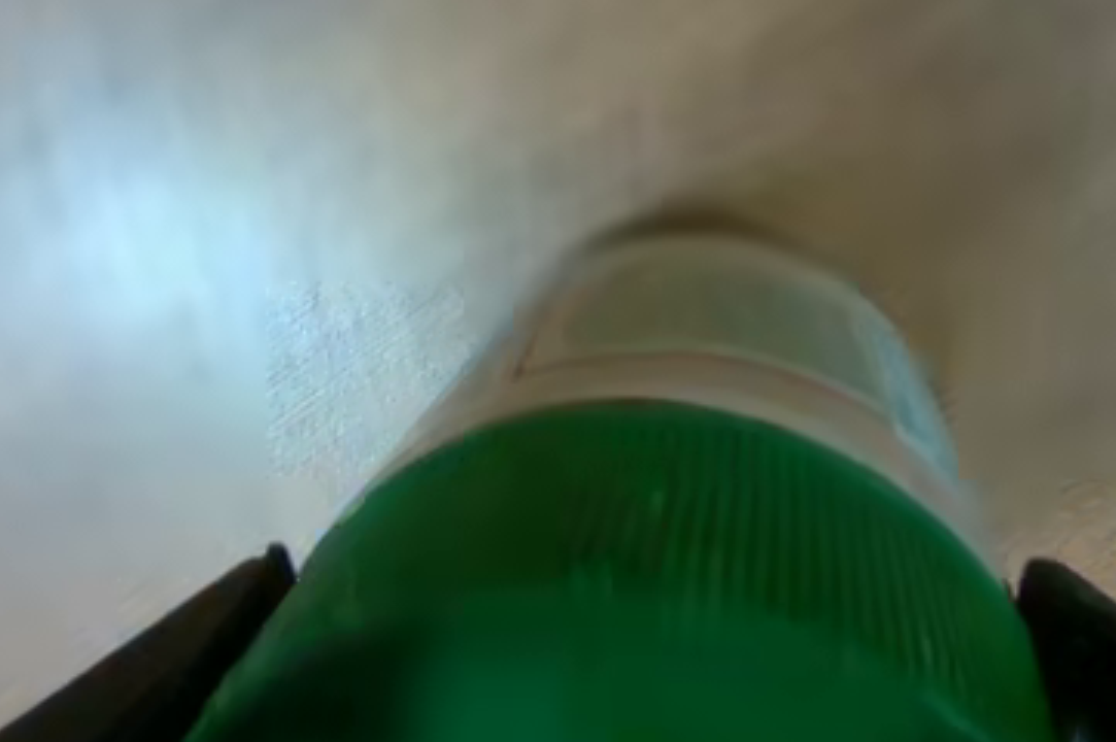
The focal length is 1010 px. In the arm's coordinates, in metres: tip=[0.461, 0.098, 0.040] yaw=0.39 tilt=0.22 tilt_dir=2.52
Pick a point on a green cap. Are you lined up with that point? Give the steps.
Green cap: pixel (663, 588)
Going straight down, the gripper lands at: (696, 396)
Gap right in the image ≈ 0.004 m
Gap up in the image ≈ 0.020 m (as if seen from straight overhead; perspective puts the point's pixel below the landing spot)
Image right, in the arm's axes = (cos(yaw), sin(yaw)) = (cos(0.39), sin(0.39)) = (0.925, 0.380)
Image up, in the arm's axes = (-sin(yaw), cos(yaw)) = (-0.380, 0.925)
Move = gap right × image right + gap up × image up = 0.004 × (0.925, 0.380) + 0.020 × (-0.380, 0.925) = (-0.004, 0.020) m
New position = tip + move = (0.461, 0.098) + (-0.004, 0.020) = (0.457, 0.118) m
Length of the move = √((-0.004)² + 0.020²) = 0.02040 m
Lined up (within 0.02 m)? 0.02040 ≥ 0.02, so no
